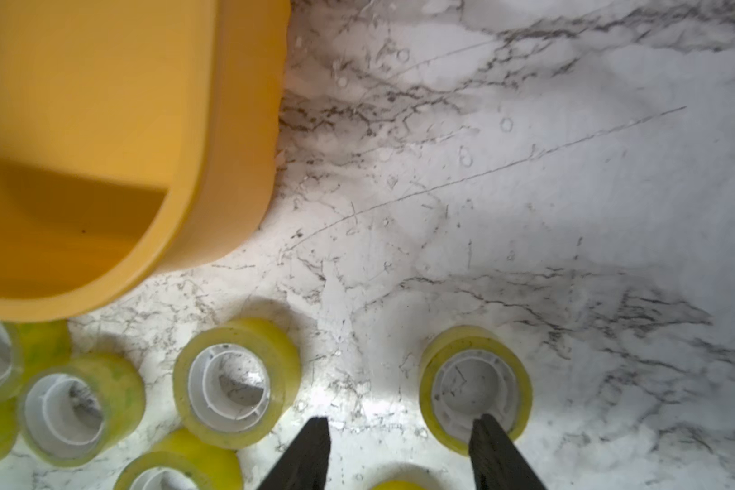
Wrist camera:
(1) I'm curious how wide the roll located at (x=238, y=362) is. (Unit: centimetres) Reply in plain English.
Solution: The roll located at (x=238, y=362) is roughly 4.7 centimeters across.
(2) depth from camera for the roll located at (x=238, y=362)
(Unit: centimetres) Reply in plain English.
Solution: The z-distance from the camera to the roll located at (x=238, y=362) is 14.5 centimeters.
